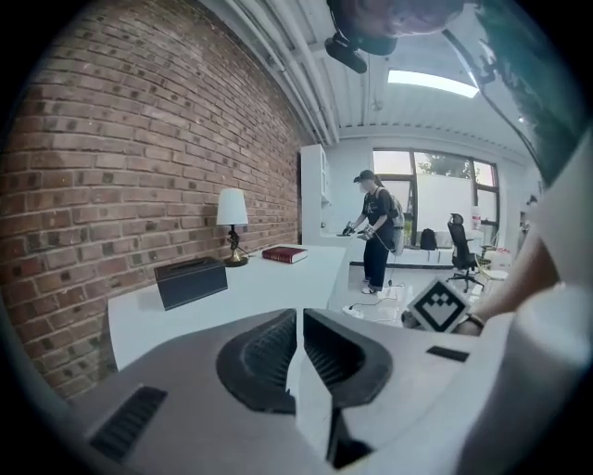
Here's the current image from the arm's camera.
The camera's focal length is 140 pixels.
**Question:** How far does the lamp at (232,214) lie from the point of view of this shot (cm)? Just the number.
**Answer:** 59.9

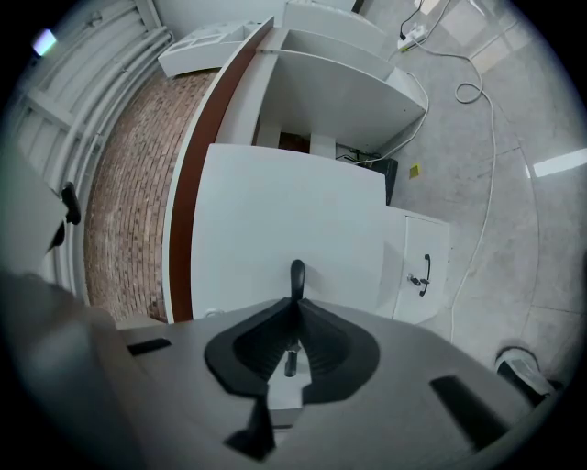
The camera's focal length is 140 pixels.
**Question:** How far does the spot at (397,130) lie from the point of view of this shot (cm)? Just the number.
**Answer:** 50.2

